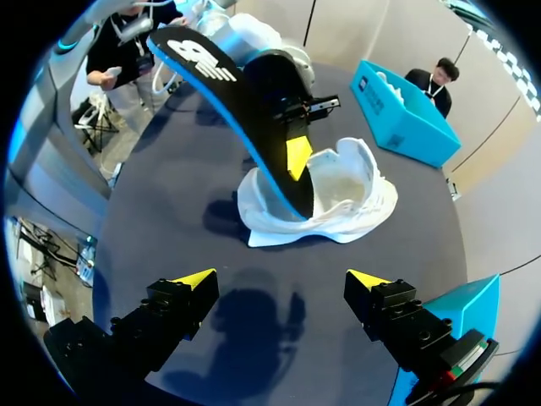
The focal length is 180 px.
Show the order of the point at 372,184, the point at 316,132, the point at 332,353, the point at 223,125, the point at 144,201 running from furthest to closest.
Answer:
the point at 316,132
the point at 223,125
the point at 144,201
the point at 332,353
the point at 372,184

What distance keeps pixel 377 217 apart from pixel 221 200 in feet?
0.863

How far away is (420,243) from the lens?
1.024ft

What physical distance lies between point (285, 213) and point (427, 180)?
1.595 feet

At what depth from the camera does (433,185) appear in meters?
0.400

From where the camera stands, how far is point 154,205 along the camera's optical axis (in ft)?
0.887

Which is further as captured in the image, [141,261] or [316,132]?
[316,132]

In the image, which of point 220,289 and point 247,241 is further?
point 247,241

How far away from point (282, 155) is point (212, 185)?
192 millimetres

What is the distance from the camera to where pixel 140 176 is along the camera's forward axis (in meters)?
0.289

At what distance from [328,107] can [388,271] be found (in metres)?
0.296

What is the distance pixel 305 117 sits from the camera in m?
0.191

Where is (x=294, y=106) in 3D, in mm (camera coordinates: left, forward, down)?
(-14, 189, -121)

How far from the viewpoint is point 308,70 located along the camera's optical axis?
0.741ft

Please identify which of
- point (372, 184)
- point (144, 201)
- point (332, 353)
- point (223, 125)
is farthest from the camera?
point (223, 125)

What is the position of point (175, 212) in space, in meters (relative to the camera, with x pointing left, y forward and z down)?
(0.188, 0.272, 0.008)

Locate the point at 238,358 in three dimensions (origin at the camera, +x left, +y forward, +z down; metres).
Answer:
(0.066, 0.192, 0.227)

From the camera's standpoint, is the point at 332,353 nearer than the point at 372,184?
No

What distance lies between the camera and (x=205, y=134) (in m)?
0.352

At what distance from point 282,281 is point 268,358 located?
131 millimetres

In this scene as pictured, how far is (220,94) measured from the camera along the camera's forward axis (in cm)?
8.6

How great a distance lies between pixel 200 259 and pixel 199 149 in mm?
225

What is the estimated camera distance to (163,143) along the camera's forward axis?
330mm
